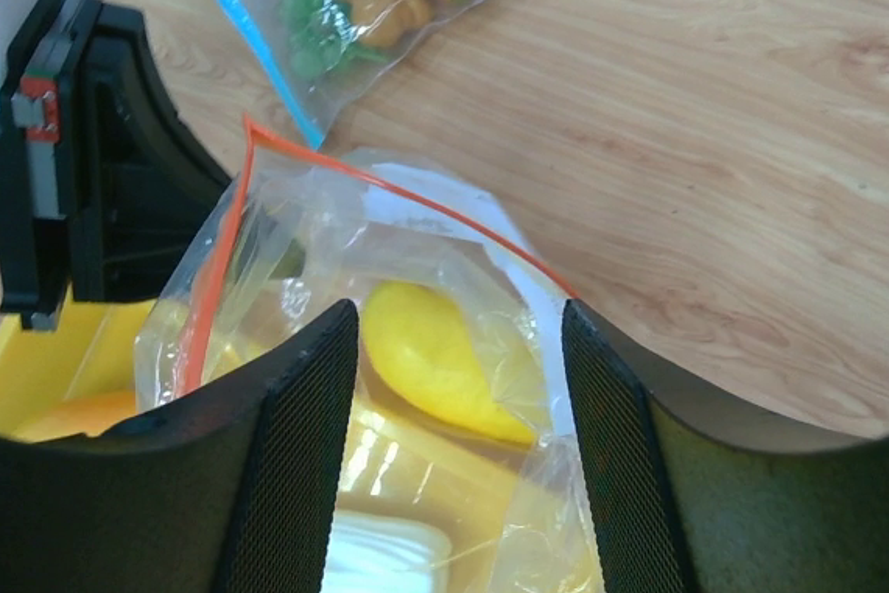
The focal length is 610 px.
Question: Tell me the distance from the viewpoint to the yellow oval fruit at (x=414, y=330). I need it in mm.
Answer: 292 millimeters.

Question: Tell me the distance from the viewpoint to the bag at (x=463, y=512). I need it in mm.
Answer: 339 millimeters.

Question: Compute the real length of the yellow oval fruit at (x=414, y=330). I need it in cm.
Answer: 8.5 centimeters.

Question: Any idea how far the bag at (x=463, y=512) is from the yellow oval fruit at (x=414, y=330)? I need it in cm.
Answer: 12.2 centimeters.

